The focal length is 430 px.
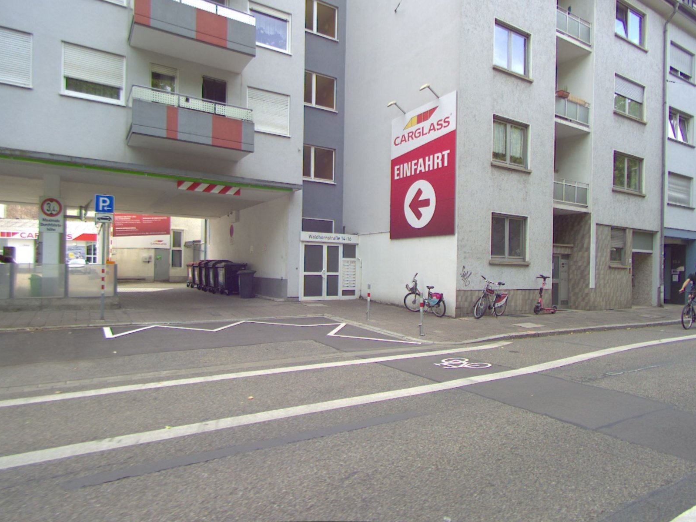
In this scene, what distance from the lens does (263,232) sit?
16.8 metres

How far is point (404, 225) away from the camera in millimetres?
14125

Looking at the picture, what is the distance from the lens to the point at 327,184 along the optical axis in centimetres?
1744

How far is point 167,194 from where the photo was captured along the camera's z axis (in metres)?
16.2

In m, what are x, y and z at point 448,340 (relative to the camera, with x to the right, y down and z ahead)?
(2.07, 1.60, 9.02)

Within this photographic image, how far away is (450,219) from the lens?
1252cm

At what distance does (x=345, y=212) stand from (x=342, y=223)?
48cm

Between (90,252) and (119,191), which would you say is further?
(90,252)

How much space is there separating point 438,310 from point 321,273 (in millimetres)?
5024

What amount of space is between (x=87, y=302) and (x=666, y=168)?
23.7 metres

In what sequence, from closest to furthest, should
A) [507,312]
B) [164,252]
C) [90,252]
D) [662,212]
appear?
[507,312], [662,212], [164,252], [90,252]

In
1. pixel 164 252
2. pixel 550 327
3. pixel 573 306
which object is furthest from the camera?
pixel 164 252

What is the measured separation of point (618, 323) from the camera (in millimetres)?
12825

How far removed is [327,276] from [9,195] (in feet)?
44.1

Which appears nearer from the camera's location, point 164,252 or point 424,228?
point 424,228

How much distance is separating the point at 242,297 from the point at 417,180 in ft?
23.4

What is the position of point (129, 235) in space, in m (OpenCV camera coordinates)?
(-13.73, -1.51, 26.28)

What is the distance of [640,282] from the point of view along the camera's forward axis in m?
19.4

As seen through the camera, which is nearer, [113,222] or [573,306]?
[573,306]

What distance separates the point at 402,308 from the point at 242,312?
4.84 meters

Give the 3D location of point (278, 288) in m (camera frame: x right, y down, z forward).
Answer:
(-2.56, 0.96, 15.50)

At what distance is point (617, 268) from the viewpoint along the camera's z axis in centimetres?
1751

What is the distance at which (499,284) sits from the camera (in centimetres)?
1355
